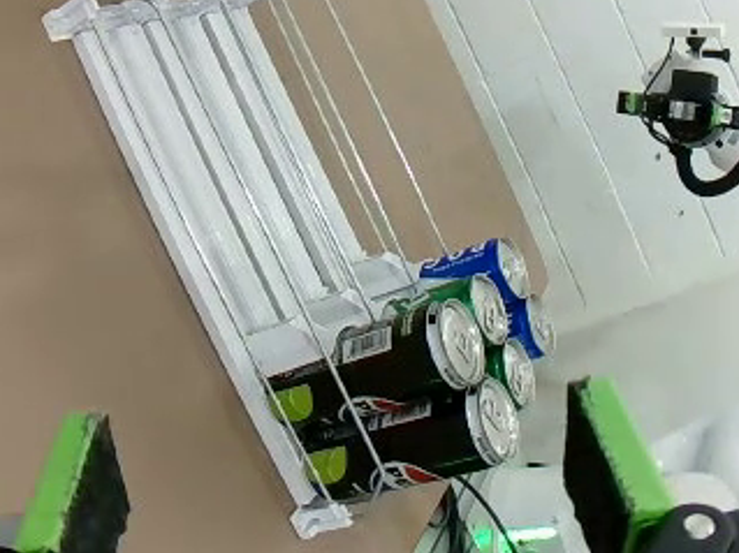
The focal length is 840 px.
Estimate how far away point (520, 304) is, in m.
0.619
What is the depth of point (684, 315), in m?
2.056
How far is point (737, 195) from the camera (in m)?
1.953
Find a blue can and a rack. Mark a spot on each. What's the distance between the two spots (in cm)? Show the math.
Blue can: at (531, 320), depth ~ 61.6 cm
Rack: at (232, 128), depth ~ 61.8 cm
Offset in the image plane ~ 26.6 cm
Depth offset = 61.8 - 61.6 = 0.2 cm
Straight-line distance = sqrt(offset in the image plane**2 + depth offset**2) = sqrt(26.6**2 + 0.2**2) = 26.6 cm
